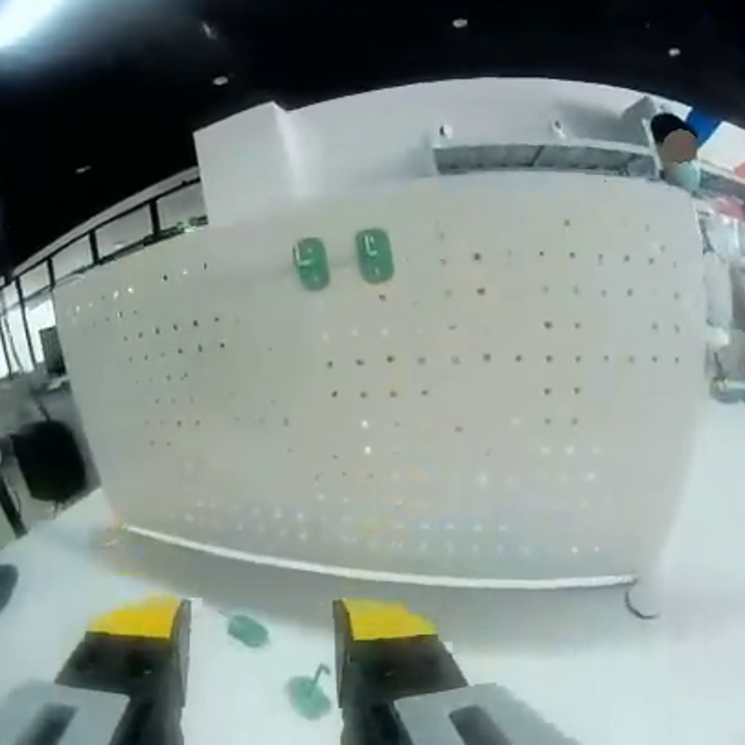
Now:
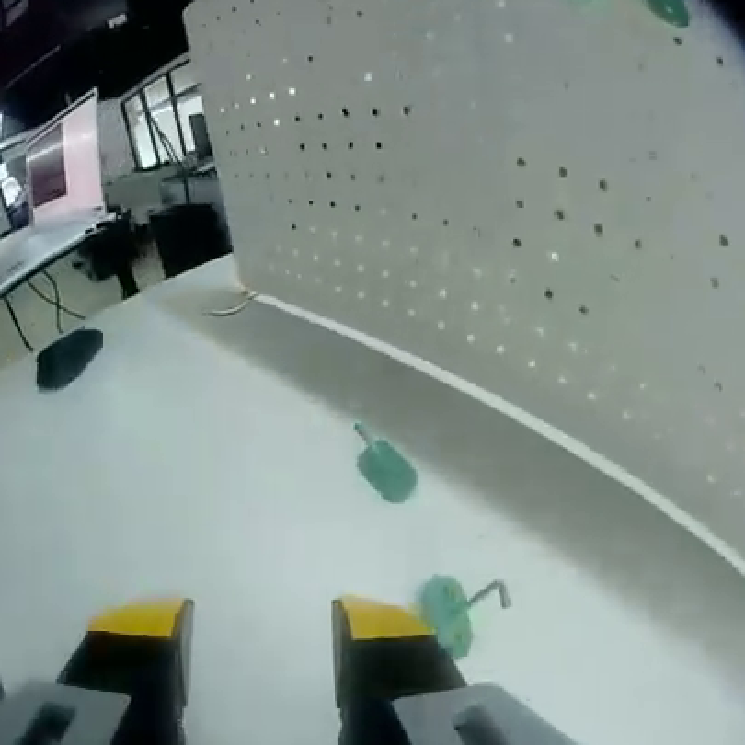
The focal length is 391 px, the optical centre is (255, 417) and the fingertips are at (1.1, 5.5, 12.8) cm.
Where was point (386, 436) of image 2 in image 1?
[240, 611]
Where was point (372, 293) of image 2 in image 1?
[222, 513]
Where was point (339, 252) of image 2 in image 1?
[193, 484]
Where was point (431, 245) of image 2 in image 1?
[267, 466]
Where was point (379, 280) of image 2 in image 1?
[228, 501]
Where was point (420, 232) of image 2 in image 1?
[258, 458]
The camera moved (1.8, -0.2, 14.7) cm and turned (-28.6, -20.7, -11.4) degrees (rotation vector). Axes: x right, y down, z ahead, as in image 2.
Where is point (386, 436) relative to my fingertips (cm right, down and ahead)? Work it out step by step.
Same point in image 1: (240, 611)
Lens distortion: too large to triangulate
Estimated depth: about 25.6 cm
Right of the camera: about 9.0 cm
Down from the camera: about 1.3 cm
Offset = (right, down, depth) - fingertips = (9.0, 1.3, 25.6) - (1.1, 5.5, 12.8) = (7.9, -4.2, 12.8) cm
Between the fingers? no
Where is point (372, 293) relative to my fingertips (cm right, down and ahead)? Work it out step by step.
Same point in image 1: (222, 513)
Lens distortion: too large to triangulate
Estimated depth: about 30.2 cm
Right of the camera: about 9.7 cm
Down from the camera: about -10.3 cm
Offset = (right, down, depth) - fingertips = (9.7, -10.3, 30.2) - (1.1, 5.5, 12.8) = (8.6, -15.8, 17.4) cm
Between the fingers? no
